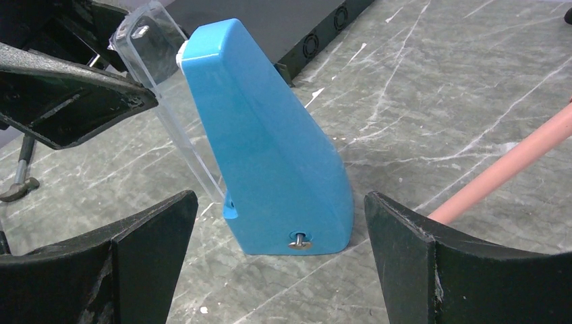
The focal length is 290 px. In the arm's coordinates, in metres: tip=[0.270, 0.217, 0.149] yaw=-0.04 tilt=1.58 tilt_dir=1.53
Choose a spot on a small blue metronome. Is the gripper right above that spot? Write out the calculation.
Small blue metronome: pixel (269, 142)
Going straight down, the gripper lands at: (328, 284)
Gap right in the picture ≈ -0.008 m
Gap up in the picture ≈ 0.042 m
Picture right, in the arm's axes = (cos(yaw), sin(yaw)) = (cos(-0.04), sin(-0.04)) = (0.999, -0.040)
Picture up, in the arm's axes = (-sin(yaw), cos(yaw)) = (0.040, 0.999)
Move = gap right × picture right + gap up × picture up = -0.008 × (0.999, -0.040) + 0.042 × (0.040, 0.999) = (-0.006, 0.042) m
New position = tip + move = (0.270, 0.217) + (-0.006, 0.042) = (0.264, 0.259) m
Distance to move = √((-0.006)² + 0.042²) = 0.042 m
Lined up (within 0.02 m)? 0.042 ≥ 0.02, so no
